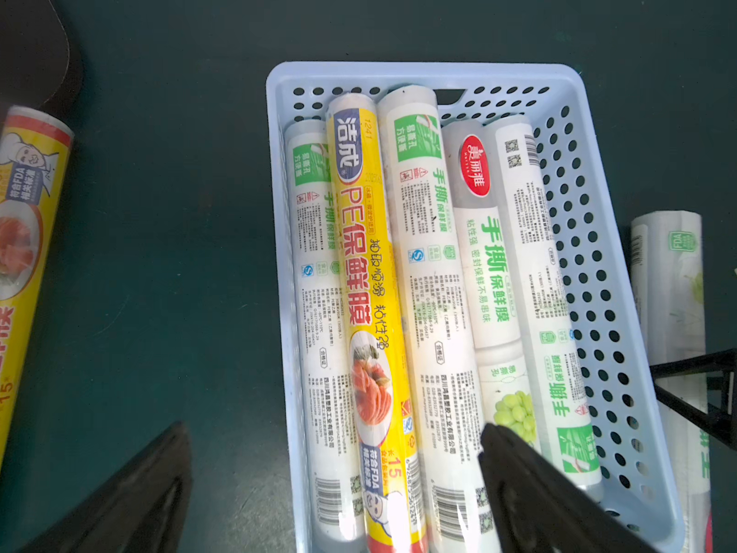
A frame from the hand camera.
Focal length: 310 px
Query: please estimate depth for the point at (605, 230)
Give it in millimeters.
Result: 246 mm.
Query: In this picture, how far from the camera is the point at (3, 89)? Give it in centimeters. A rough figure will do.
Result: 22 cm.
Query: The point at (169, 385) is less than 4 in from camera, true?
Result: No.
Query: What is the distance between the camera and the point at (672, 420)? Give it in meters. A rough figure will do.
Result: 0.29 m.
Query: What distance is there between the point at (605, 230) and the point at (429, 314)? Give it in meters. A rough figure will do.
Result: 0.15 m.
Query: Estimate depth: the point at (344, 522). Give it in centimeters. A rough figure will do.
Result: 21 cm.
